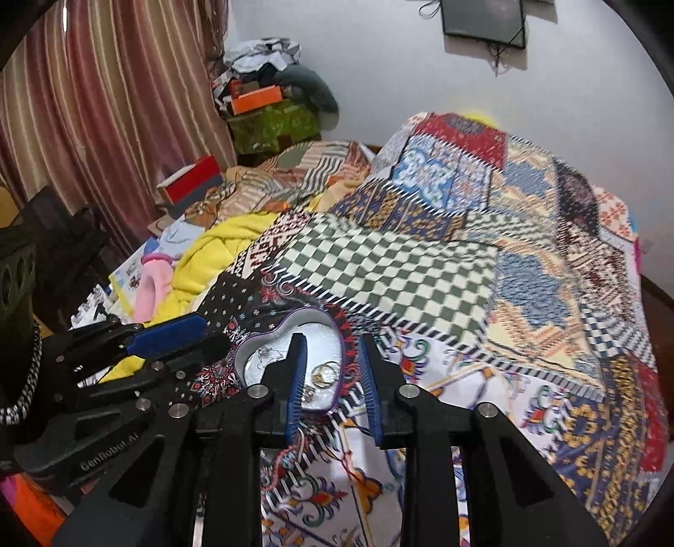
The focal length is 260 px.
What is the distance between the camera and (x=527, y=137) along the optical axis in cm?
86.6

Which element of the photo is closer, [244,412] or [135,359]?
[244,412]

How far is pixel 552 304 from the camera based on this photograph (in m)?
0.22

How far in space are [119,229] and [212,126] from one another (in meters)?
0.88

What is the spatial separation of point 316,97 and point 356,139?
1.279 ft

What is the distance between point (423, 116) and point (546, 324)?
648mm

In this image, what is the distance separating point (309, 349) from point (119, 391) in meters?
0.17

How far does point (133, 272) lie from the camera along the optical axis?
68.7 centimetres

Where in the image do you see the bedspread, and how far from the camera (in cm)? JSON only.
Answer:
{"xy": [404, 274], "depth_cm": 26.6}

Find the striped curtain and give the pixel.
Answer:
[105,105]

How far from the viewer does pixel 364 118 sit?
1.37 meters

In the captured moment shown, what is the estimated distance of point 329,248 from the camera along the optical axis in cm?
31.0

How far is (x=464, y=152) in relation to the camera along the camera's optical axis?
0.49m

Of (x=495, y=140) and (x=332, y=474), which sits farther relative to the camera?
(x=495, y=140)

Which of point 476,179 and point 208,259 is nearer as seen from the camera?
point 208,259

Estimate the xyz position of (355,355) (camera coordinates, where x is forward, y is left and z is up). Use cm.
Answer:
(23.8, -2.5, -7.3)

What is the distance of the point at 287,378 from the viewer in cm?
8.9

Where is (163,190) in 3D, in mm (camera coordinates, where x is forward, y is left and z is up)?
(893, 694, 368)

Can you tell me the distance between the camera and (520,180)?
0.44m
